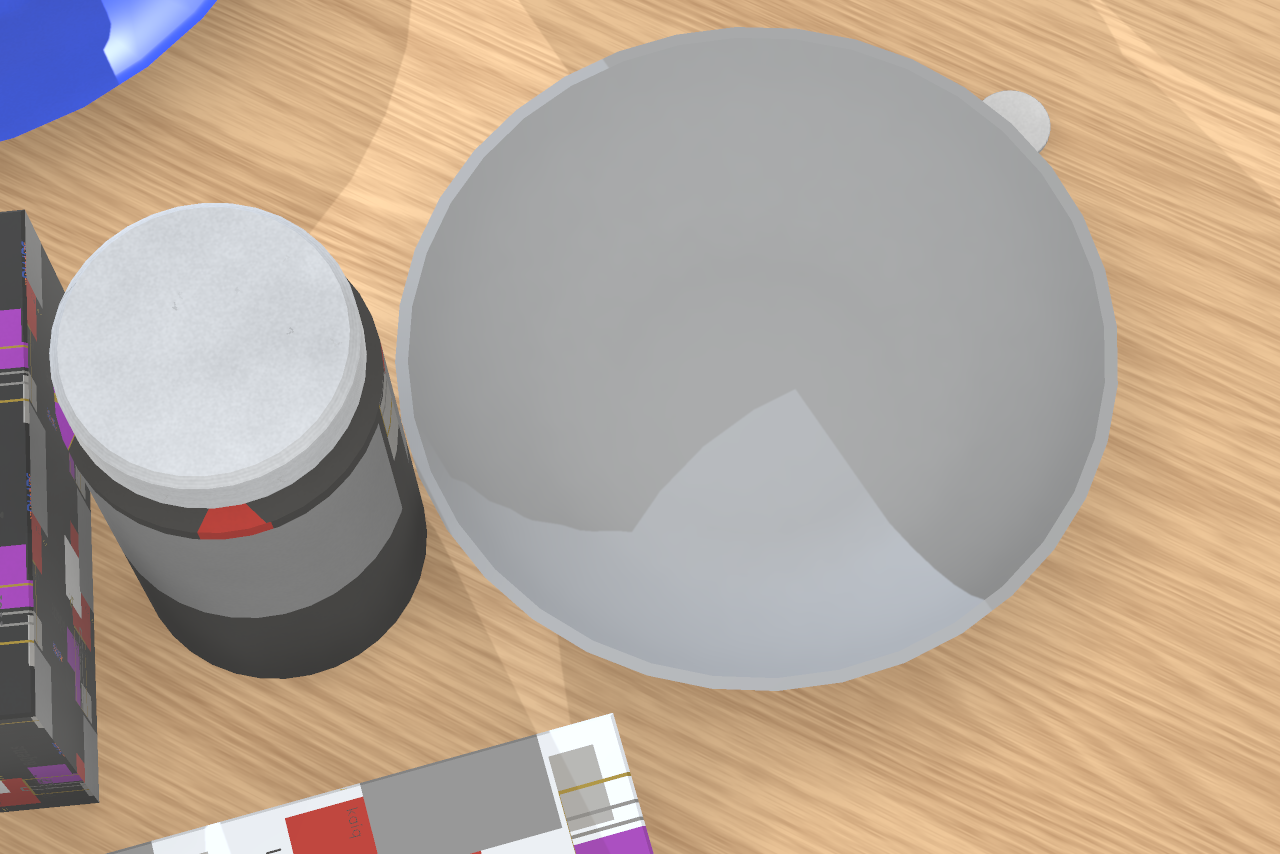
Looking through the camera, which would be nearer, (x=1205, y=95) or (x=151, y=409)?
(x=151, y=409)

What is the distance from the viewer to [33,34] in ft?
2.56

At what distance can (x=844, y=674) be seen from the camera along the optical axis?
684mm

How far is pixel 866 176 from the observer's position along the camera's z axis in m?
0.76

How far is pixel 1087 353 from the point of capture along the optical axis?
71.8 centimetres

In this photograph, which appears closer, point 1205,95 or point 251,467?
point 251,467

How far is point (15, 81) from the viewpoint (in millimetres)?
769

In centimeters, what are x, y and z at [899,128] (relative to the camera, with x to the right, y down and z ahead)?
(6.4, -7.3, 74.9)

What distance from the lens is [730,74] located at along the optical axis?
2.463ft

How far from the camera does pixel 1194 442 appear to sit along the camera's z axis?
2.432 feet

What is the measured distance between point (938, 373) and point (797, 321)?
0.121 ft

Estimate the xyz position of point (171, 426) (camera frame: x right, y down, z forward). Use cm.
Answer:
(-9.4, 0.0, 61.2)

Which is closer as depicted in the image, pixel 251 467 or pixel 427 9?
pixel 251 467

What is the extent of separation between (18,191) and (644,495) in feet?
0.59

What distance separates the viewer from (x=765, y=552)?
729mm

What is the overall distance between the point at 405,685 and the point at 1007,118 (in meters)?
0.21

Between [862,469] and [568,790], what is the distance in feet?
0.38
